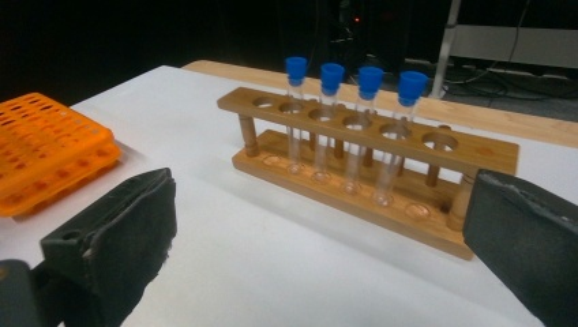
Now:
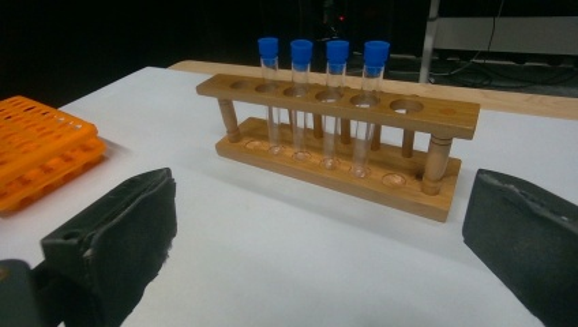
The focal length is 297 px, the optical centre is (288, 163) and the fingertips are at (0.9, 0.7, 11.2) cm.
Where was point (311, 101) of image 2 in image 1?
[338, 127]
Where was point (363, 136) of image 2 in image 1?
[387, 161]
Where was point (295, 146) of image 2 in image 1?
[315, 166]
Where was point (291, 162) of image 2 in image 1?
[310, 183]
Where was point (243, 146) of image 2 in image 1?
[261, 161]
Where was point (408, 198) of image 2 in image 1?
[432, 232]
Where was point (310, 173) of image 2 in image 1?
[330, 197]
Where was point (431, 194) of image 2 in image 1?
[457, 230]
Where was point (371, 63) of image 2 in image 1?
[406, 94]
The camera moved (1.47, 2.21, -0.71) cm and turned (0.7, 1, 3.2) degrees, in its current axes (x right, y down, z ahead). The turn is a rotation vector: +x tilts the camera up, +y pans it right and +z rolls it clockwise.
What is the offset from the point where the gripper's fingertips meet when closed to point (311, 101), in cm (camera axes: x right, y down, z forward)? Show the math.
Match in image 1: (338, 127)
Lens distortion: small
Corrected for the turn = (338, 127) rotated by (-0.7, -1, -3.2) degrees = (331, 128)
Disparity in y = 128 − 101 = 27 px
Pixels from centre = 128 − 163 = -35 px
Depth = (focal length × move down − pixels from centre × move ahead) ÷ disparity = (297 × 2.21 − (-35) × (-0.71)) ÷ 27 = (656.37 − 24.85) ÷ 27 = 631.52 ÷ 27 = 23.4 cm
Right of the camera = (x − centre x) × depth ÷ focal length = (311 − 288) × 23.4 ÷ 297 = 1.8 cm
Down from the camera = (y − centre y) × depth ÷ focal length = (101 − 163) × 23.4 ÷ 297 = -4.9 cm
Offset = (right, down, depth) − fingertips = (1.8, -4.9, 23.4) − (0.9, 0.7, 11.2) = (0.9, -5.6, 12.2) cm
Is that point where the fingertips would close? no
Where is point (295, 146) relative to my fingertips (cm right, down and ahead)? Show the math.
Match in image 1: (315, 166)
Lens distortion: small
Corrected for the turn = (315, 166) rotated by (-0.7, -1, -3.2) degrees = (310, 168)
Disparity in y = 168 − 146 = 22 px
Pixels from centre = 168 − 163 = 5 px
Depth = (focal length × move down − pixels from centre × move ahead) ÷ disparity = (297 × 2.21 − 5 × (-0.71)) ÷ 22 = (656.37 − (-3.55)) ÷ 22 = 659.92 ÷ 22 = 30.0 cm
Right of the camera = (x − centre x) × depth ÷ focal length = (295 − 288) × 30.0 ÷ 297 = 0.7 cm
Down from the camera = (y − centre y) × depth ÷ focal length = (146 − 163) × 30.0 ÷ 297 = -1.7 cm
Offset = (right, down, depth) − fingertips = (0.7, -1.7, 30.0) − (0.9, 0.7, 11.2) = (-0.2, -2.4, 18.8) cm
Is that point where the fingertips would close? no
